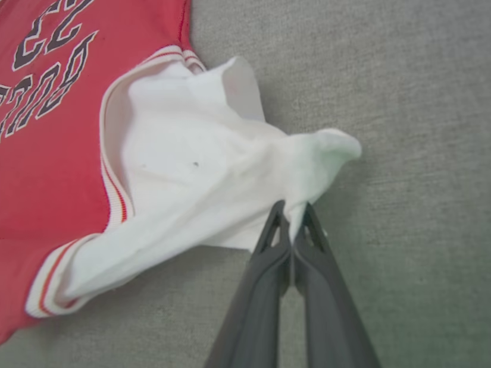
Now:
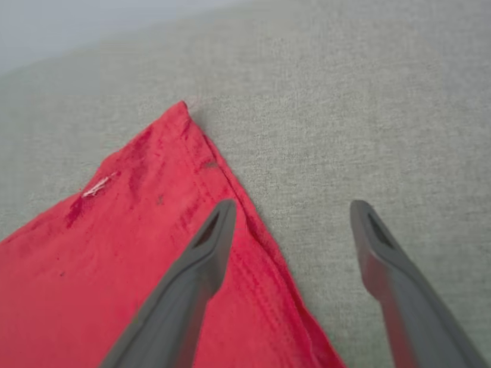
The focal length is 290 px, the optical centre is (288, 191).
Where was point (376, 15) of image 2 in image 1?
out of view
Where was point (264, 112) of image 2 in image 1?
out of view
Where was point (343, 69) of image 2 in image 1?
out of view
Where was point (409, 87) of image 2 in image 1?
out of view
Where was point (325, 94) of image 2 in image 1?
out of view
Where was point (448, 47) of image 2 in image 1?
out of view
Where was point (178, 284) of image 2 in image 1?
on the gripper
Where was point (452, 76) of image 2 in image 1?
out of view
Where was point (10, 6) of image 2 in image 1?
out of view
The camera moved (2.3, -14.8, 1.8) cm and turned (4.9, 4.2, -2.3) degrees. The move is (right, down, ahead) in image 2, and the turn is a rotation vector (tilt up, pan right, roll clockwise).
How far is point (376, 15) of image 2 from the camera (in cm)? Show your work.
Same point in image 1: out of view, so can't triangulate
Estimated depth ≈ 21.4 cm
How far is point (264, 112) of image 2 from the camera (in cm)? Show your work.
Same point in image 1: out of view, so can't triangulate
Estimated depth ≈ 19.1 cm
